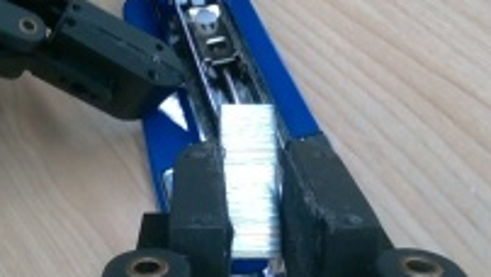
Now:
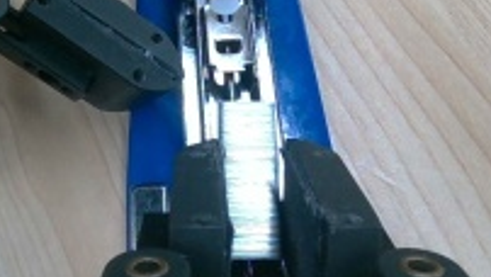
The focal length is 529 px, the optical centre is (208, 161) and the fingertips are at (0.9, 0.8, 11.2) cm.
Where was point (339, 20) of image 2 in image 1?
[292, 30]
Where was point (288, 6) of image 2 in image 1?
[252, 23]
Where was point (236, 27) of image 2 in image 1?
[220, 32]
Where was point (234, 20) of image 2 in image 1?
[216, 27]
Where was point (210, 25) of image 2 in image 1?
[197, 35]
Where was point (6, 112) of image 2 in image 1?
[33, 147]
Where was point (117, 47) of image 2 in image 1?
[132, 55]
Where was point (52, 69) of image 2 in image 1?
[82, 79]
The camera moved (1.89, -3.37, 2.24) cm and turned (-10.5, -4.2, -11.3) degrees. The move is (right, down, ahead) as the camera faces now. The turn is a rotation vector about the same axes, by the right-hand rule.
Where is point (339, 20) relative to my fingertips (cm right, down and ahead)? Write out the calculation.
Same point in image 1: (292, 30)
Lens distortion: small
Corrected for the turn = (292, 30) rotated by (10.5, 4.2, 11.3) degrees = (375, -56)
Disparity in y = -56 - 20 = -76 px
Pixels from centre = -56 - 161 = -217 px
Depth = (focal length · move down - pixels from centre · move ahead) / disparity = (529 · (-3.37) - (-217) · 2.24) / (-76) = (-1782.73 - (-486.08)) / (-76) = -1296.65 / (-76) = 17.1 cm
Right of the camera = (x - centre x) · depth / focal length = (339 - 208) · 17.1 / 529 = 4.2 cm
Down from the camera = (y - centre y) · depth / focal length = (20 - 161) · 17.1 / 529 = -4.6 cm
Offset = (right, down, depth) - fingertips = (4.2, -4.6, 17.1) - (0.9, 0.8, 11.2) = (3.3, -5.4, 5.9) cm
Between the fingers? no
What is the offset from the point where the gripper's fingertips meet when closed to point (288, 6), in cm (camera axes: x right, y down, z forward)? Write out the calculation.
Same point in image 1: (252, 23)
Lens distortion: small
Corrected for the turn = (252, 23) rotated by (10.5, 4.2, 11.3) degrees = (334, -72)
Disparity in y = -72 - 6 = -78 px
Pixels from centre = -72 - 161 = -233 px
Depth = (focal length · move down - pixels from centre · move ahead) / disparity = (529 · (-3.37) - (-233) · 2.24) / (-78) = (-1782.73 - (-521.92)) / (-78) = -1260.81 / (-78) = 16.2 cm
Right of the camera = (x - centre x) · depth / focal length = (288 - 208) · 16.2 / 529 = 2.4 cm
Down from the camera = (y - centre y) · depth / focal length = (6 - 161) · 16.2 / 529 = -4.7 cm
Offset = (right, down, depth) - fingertips = (2.4, -4.7, 16.2) - (0.9, 0.8, 11.2) = (1.5, -5.5, 5.0) cm
Between the fingers? no
